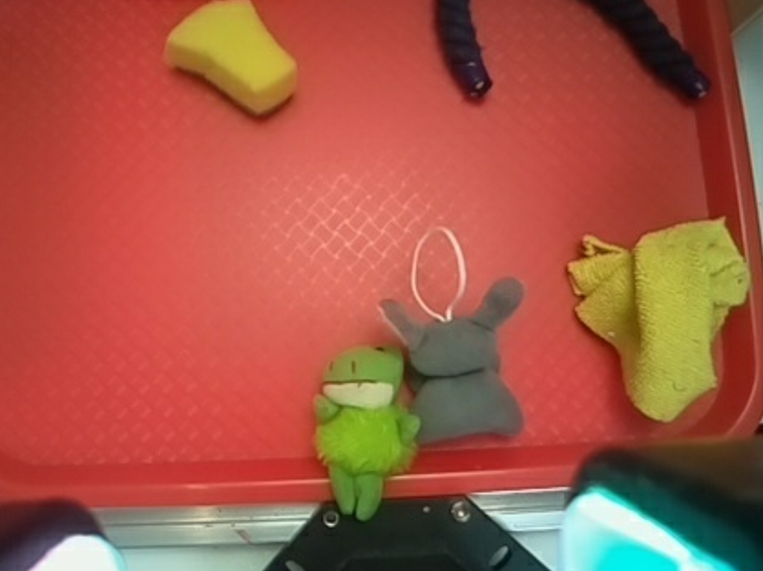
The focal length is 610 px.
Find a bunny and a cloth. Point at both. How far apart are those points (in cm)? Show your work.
Bunny: pixel (459, 369), depth ≈ 26.9 cm
Cloth: pixel (665, 309), depth ≈ 28.2 cm
Offset in the image plane ≈ 10.5 cm
Depth offset = 28.2 - 26.9 = 1.3 cm
Distance = √(offset in the image plane² + depth offset²) = √(10.5² + 1.3²) = 10.6 cm
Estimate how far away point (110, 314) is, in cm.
30.0
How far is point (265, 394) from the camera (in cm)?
29.9
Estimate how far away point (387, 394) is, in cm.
25.9
